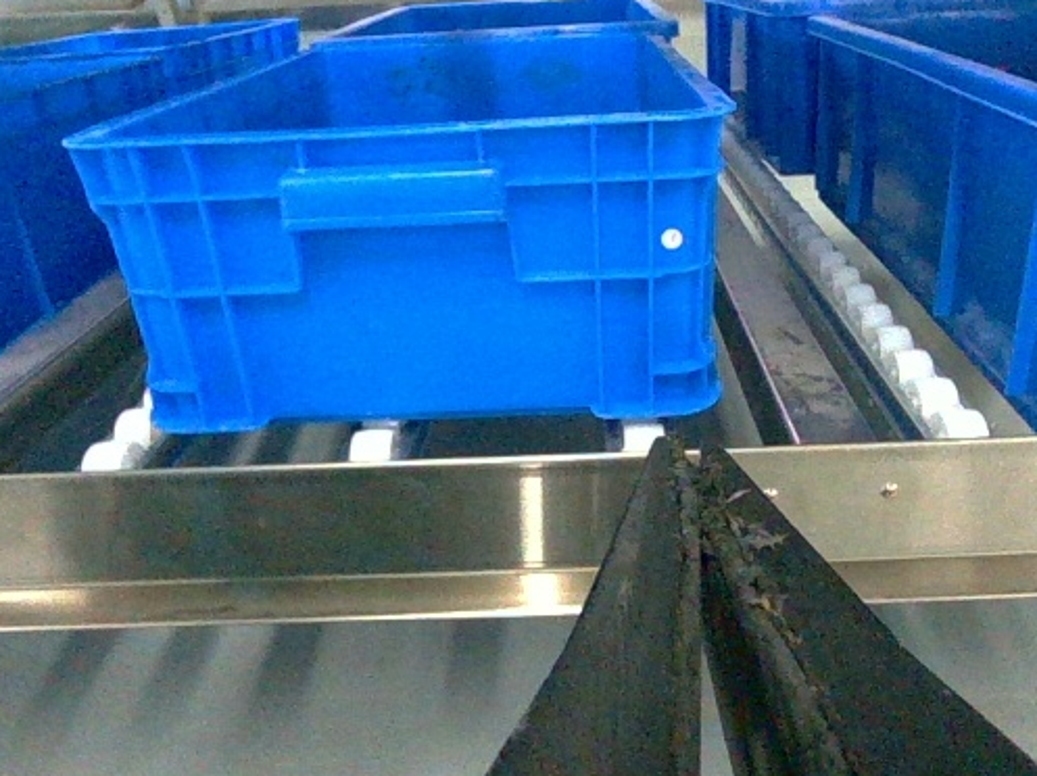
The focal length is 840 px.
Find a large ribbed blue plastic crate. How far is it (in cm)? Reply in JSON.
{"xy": [389, 226], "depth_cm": 38.5}
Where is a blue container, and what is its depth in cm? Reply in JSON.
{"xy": [760, 49], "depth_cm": 89.9}
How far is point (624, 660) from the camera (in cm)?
6.6
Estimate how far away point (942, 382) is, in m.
0.46
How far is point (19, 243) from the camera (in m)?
0.57
